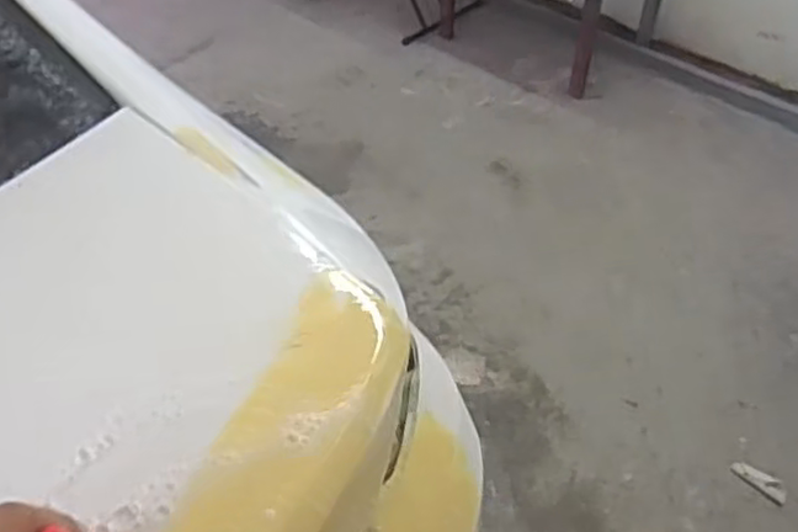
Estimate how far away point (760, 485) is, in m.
1.72
